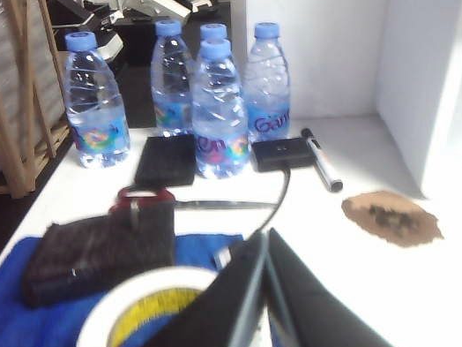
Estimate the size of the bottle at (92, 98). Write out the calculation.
Real span ≈ 15.9 cm
Opposite edges: (80, 32), (106, 166)
Apparent span = √((106 - 80)² + (166 - 32)²) = 136 px
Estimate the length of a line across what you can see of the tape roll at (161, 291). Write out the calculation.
Real span ≈ 3.2 cm
Opposite edges: (125, 281), (150, 320)
Apparent span = √((150 - 125)² + (320 - 281)²) = 46 px
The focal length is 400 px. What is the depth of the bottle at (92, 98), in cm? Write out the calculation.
Depth = focal length · real span / apparent span = 400 · 15.9 / 136 = 46.8 cm
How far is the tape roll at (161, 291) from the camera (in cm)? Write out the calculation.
Depth = focal length · real span / apparent span = 400 · 3.2 / 46 = 27.8 cm
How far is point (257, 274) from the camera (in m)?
0.079
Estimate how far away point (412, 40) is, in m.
0.447
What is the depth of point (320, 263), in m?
0.362
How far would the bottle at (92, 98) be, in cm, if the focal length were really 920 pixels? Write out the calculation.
Depth = focal length · real span / apparent span = 920 · 15.9 / 136 = 107.6 cm
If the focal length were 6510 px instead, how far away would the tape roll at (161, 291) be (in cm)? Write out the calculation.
Depth = focal length · real span / apparent span = 6510 · 3.2 / 46 = 452.9 cm
